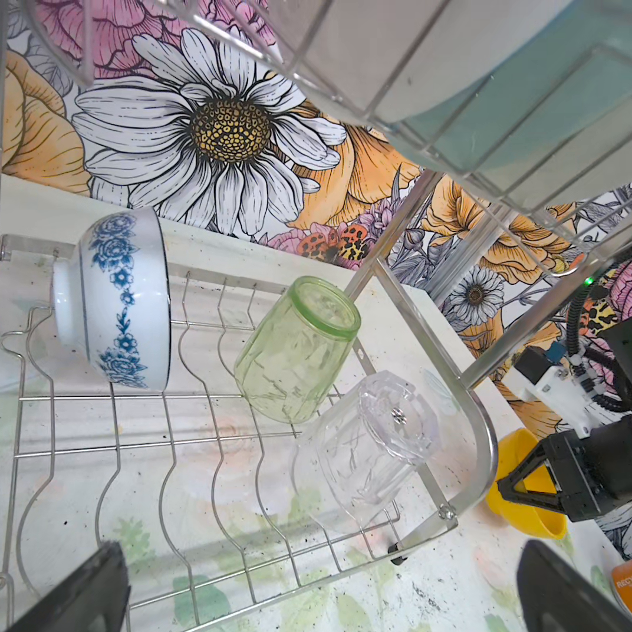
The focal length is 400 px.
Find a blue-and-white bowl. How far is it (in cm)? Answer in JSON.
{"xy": [109, 286], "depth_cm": 22.0}
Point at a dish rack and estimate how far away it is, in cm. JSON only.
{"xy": [262, 563], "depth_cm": 29.6}
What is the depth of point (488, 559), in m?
0.43
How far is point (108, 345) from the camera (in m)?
0.23
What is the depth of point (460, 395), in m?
0.32
